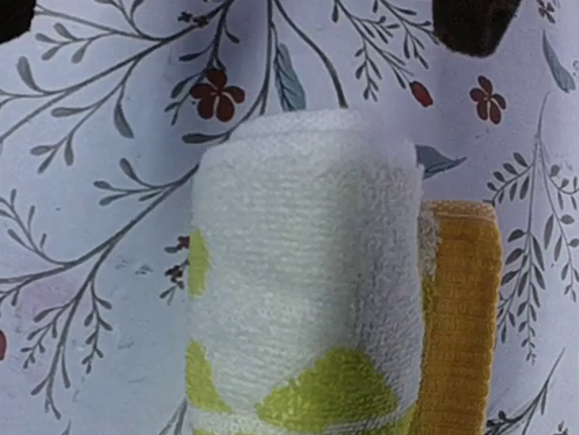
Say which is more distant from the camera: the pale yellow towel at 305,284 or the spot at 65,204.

spot at 65,204

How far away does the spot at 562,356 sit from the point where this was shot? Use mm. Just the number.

152

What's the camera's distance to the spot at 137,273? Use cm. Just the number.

11.6

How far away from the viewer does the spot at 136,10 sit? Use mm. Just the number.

124

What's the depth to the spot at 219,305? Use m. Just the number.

0.087

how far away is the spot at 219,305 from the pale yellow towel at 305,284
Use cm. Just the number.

1.8

